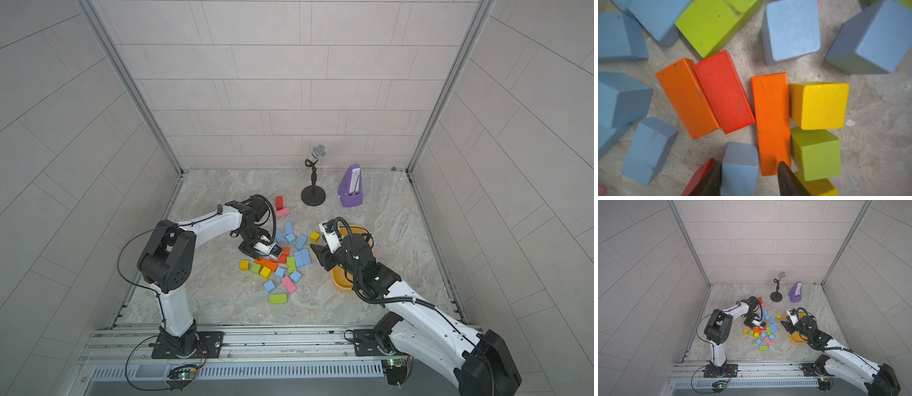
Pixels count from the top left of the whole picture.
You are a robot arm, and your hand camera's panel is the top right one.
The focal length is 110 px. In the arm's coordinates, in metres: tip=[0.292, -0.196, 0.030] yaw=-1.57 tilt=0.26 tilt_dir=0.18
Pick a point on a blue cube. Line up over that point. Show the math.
Blue cube: at (739, 169)
Spot straight below the gripper: (750, 164)
Gap right in the image ≈ -0.009 m
Gap up in the image ≈ 0.002 m
Image right, in the arm's axes = (cos(yaw), sin(yaw)) = (cos(-1.57), sin(-1.57)) = (0.001, -1.000)
Image up, in the arm's axes = (-sin(yaw), cos(yaw)) = (1.000, 0.001)
Move = gap right × image right + gap up × image up = -0.009 × (0.001, -1.000) + 0.002 × (1.000, 0.001) = (0.002, 0.009) m
Target = tip + move = (0.292, -0.196) + (0.002, 0.009) = (0.294, -0.187) m
Distance to move = √(0.002² + 0.009²) = 0.009 m
Lined up before moving (within 0.02 m)? 0.009 < 0.02, so yes
